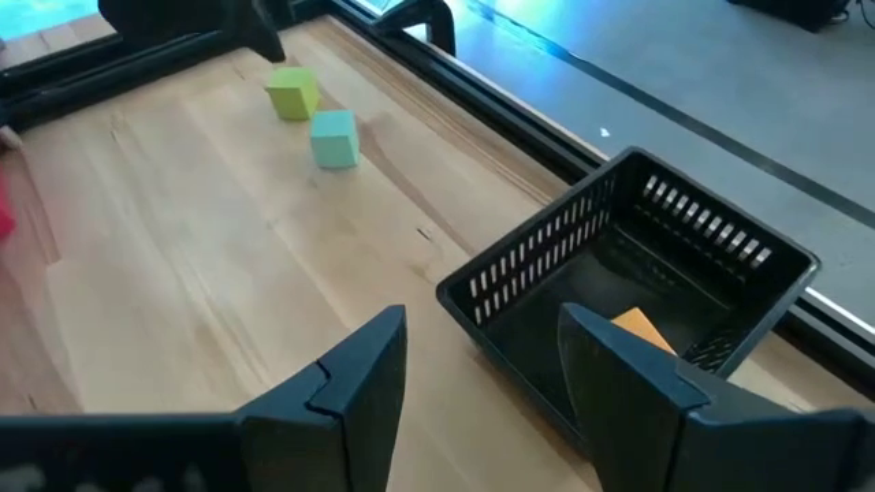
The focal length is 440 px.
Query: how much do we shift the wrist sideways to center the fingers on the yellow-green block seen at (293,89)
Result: 0.14 metres left
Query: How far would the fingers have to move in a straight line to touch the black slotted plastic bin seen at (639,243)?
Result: About 0.21 metres
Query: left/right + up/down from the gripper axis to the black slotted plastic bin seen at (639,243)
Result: 0.11 metres right, 0.04 metres down
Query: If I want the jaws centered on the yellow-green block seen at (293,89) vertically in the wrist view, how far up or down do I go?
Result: 0.05 metres up
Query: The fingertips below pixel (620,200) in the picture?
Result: Yes
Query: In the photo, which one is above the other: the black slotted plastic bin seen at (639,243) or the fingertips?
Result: The black slotted plastic bin seen at (639,243)
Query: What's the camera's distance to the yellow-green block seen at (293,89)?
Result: About 0.36 metres
